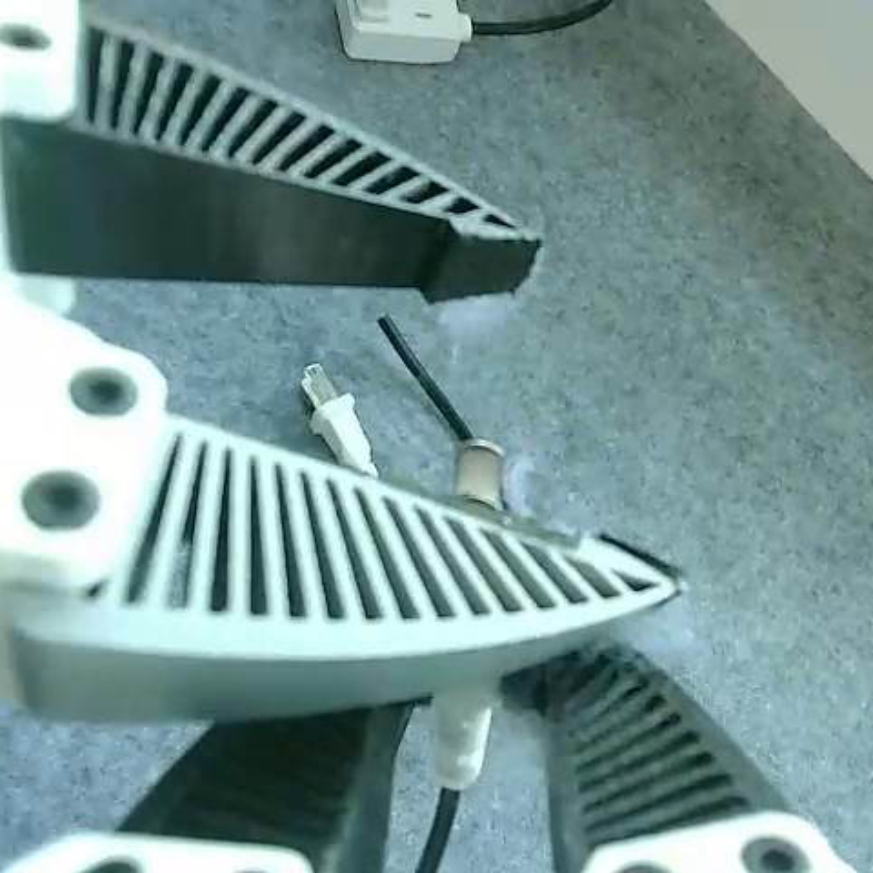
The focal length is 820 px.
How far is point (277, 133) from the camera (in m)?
0.097
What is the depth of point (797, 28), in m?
0.430
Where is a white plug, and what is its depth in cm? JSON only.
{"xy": [408, 31], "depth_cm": 33.7}
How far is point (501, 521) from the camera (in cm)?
9.1
